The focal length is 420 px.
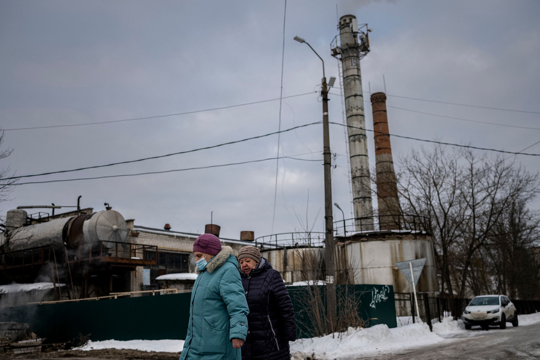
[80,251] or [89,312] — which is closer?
[89,312]

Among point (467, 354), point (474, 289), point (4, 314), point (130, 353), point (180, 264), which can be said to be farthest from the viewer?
point (474, 289)

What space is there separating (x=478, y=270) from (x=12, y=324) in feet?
106

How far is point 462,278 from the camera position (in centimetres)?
3878

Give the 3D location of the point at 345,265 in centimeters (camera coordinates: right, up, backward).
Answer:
(384, -436, -2150)

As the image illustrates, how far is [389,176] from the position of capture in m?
30.7

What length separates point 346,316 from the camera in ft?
40.5

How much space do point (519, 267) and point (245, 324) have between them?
38.6 metres

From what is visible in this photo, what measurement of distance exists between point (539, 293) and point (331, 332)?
46624 millimetres

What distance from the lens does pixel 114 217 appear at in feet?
75.0

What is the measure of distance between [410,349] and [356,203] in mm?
20449

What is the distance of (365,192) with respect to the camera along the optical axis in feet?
102

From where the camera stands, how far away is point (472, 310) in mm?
16344

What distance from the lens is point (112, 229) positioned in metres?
22.5

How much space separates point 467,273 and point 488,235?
297 inches

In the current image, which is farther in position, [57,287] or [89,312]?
[57,287]

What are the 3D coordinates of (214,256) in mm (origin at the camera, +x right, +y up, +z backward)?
(-545, -744, -4102)

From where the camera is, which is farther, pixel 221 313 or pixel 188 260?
pixel 188 260

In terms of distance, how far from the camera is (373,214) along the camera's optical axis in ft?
99.0

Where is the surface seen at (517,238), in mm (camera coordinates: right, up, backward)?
(19030, -4476, -32406)

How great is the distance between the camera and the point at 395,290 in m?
20.5

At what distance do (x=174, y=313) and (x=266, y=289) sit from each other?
10.1 meters

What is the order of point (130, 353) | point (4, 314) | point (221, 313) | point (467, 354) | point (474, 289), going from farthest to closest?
point (474, 289) → point (4, 314) → point (130, 353) → point (467, 354) → point (221, 313)
